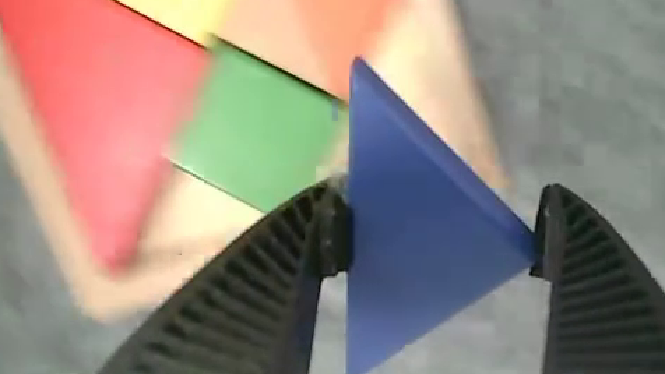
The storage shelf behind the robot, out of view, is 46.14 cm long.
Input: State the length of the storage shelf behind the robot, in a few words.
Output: 46.14 cm
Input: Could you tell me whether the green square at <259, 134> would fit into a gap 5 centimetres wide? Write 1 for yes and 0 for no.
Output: 1
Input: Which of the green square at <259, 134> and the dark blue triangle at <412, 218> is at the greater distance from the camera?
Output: The green square is the farther one.
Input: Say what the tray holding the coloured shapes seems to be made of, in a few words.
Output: Light-coloured wood
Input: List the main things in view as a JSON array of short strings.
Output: ["gripper fingers", "blue triangular piece", "green piece", "red piece", "yellow piece", "orange piece", "puzzle tray", "grey surface"]
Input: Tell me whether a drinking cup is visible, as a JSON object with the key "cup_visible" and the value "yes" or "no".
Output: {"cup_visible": "no"}
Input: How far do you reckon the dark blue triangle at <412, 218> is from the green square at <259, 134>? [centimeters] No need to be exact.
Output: approx 6 centimetres
